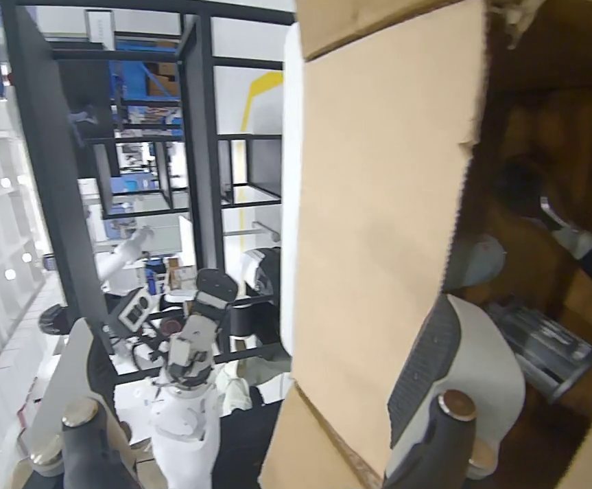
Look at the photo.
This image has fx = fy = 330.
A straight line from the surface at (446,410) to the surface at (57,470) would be 8.7 cm long.
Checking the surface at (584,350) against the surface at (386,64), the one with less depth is the surface at (386,64).
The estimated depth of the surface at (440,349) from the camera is 8.0 cm.
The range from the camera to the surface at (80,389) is 8.0 cm.
